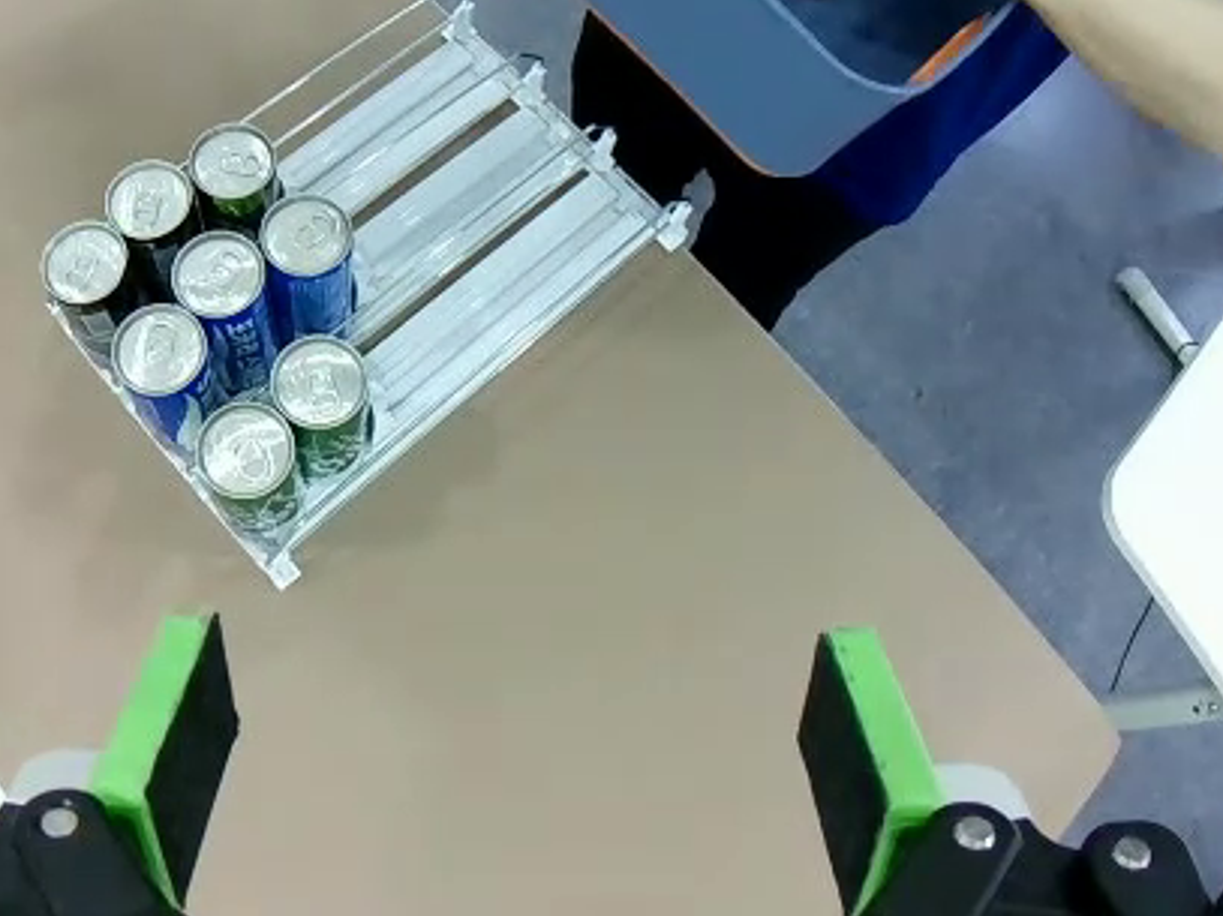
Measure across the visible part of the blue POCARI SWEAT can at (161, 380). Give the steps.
True span ≈ 4.5 cm
Endpoints: (124, 385), (208, 375)
Span in the image = √((208 - 124)² + (385 - 375)²) = 85 px
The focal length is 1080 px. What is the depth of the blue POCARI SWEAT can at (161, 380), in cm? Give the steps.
Distance = focal length × true span / span in the image = 1080 × 4.5 / 85 = 57.2 cm
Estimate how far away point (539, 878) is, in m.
0.615
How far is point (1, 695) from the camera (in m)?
0.612
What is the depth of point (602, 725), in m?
0.651
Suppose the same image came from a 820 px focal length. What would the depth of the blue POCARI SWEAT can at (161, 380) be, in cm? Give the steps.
Distance = focal length × true span / span in the image = 820 × 4.5 / 85 = 43.4 cm
